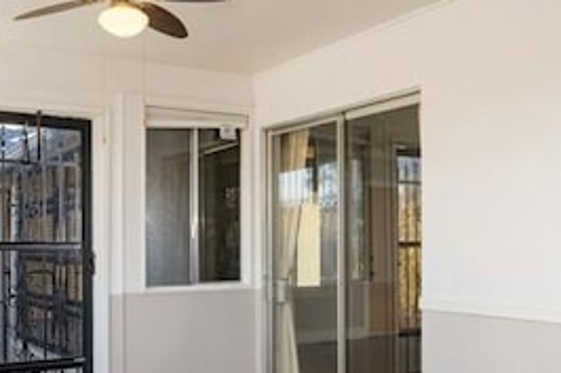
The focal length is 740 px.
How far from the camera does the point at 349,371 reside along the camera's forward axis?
15.9 feet

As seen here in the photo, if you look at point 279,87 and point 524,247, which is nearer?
point 524,247

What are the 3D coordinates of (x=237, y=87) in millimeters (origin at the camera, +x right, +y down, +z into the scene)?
(-307, -733, 5794)

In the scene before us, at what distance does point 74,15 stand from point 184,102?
1251mm

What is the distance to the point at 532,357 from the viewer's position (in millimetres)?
3343

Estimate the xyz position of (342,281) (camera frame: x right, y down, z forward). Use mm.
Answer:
(420, 638, 4919)

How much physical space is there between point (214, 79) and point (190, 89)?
8.4 inches

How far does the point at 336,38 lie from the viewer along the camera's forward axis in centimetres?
480

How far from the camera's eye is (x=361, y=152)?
482 centimetres

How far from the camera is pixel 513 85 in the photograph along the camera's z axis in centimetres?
355

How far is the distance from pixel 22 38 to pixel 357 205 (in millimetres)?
2311

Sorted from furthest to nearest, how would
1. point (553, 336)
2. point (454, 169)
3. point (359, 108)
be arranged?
point (359, 108)
point (454, 169)
point (553, 336)

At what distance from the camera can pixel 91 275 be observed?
17.4 feet

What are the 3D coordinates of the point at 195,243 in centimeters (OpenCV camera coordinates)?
(-62, 43, 562)

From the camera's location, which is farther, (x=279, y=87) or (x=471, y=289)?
(x=279, y=87)

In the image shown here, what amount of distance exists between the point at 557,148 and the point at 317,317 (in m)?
2.41

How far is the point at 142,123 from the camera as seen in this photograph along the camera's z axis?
5.44 metres

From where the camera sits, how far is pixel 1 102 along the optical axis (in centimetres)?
503

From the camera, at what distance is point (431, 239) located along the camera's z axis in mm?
4082

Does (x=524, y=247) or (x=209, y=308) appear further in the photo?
(x=209, y=308)

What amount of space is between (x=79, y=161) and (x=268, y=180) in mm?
1349

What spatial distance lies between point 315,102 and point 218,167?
1.03 m

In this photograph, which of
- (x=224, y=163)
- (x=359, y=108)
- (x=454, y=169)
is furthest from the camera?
(x=224, y=163)
